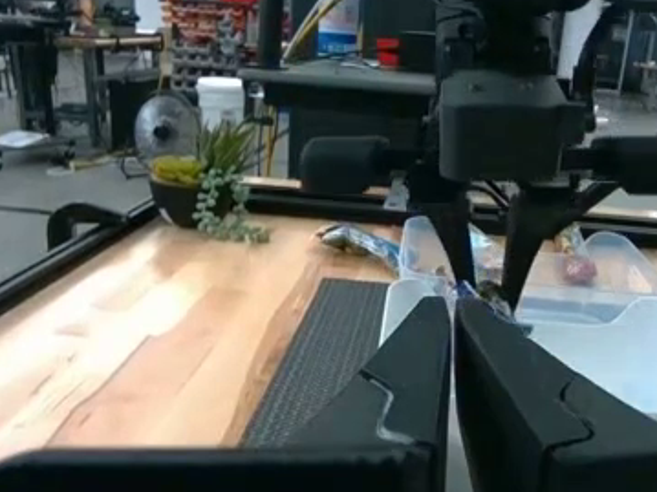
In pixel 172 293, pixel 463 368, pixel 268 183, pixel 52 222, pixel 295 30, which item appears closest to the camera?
pixel 463 368

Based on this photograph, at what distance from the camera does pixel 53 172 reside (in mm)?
3719

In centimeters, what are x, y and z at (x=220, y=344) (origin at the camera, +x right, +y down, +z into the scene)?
(-8.7, 8.1, 50.6)

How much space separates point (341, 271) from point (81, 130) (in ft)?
13.49

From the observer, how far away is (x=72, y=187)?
3.48 meters

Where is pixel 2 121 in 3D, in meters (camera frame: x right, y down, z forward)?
(-2.194, -0.852, 4.244)

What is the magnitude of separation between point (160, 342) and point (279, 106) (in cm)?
72.7

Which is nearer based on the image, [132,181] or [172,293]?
[172,293]

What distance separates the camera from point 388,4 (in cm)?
135.0

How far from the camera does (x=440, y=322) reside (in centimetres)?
9.2

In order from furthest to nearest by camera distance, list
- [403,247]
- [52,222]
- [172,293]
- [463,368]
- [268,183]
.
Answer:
[268,183]
[52,222]
[172,293]
[403,247]
[463,368]

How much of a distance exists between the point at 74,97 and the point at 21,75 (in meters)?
0.51

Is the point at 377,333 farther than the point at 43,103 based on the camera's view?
No

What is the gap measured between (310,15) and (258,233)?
2.506 feet

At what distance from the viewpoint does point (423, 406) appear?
66 millimetres

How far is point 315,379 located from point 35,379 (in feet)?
0.68

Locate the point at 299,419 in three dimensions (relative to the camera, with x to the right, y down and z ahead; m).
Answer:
(-0.018, 0.116, 0.407)

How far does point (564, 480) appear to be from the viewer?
53 mm

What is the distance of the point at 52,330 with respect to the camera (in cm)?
53.3

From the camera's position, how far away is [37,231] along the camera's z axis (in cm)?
293.9

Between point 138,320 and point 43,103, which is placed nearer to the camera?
point 138,320

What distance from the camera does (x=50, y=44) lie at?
3835mm
